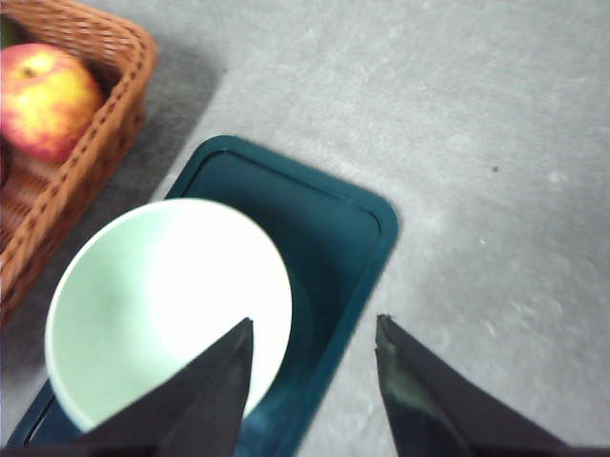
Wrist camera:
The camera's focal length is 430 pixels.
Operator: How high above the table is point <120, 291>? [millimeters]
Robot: about 29 mm
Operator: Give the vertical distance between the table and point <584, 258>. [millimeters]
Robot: about 0 mm
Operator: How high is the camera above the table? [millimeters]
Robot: about 285 mm
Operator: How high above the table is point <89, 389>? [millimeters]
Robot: about 45 mm
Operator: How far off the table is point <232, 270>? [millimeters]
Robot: about 15 mm
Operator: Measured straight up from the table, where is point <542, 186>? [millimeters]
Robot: about 0 mm
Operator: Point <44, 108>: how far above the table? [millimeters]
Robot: about 69 mm
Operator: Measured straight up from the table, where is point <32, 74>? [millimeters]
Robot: about 75 mm
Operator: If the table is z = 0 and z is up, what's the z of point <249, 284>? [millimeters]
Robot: about 16 mm
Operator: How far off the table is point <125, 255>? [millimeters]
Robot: about 43 mm
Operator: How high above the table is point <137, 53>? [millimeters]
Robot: about 64 mm
